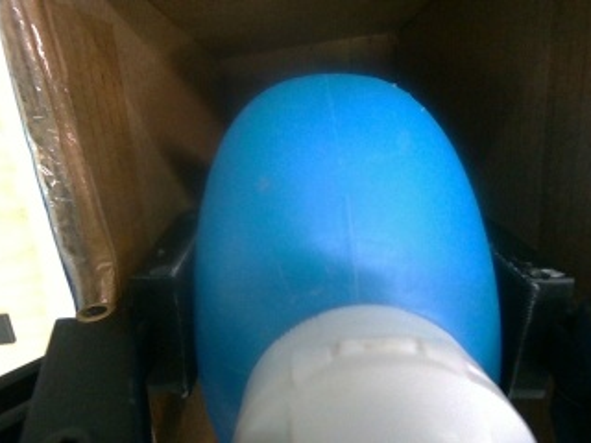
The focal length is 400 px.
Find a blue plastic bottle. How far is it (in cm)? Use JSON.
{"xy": [342, 226], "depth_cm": 6.8}
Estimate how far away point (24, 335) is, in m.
0.272
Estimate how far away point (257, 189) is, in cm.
7.4
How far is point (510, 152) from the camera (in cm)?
10.7
